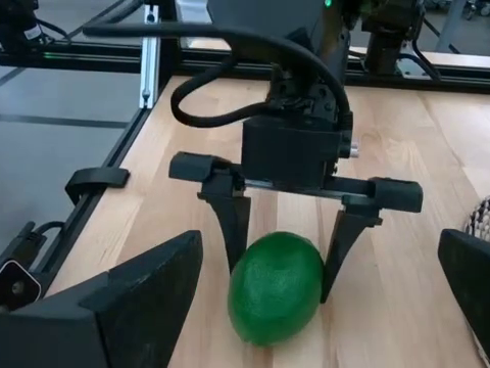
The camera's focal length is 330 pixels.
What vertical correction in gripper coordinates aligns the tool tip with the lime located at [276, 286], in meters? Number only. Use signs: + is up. -0.086
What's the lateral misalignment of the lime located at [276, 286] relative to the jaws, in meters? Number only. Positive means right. -0.019
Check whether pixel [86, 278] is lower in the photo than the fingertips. Yep
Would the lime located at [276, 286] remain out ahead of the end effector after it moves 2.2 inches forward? Yep
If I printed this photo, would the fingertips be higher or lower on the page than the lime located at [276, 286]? Higher
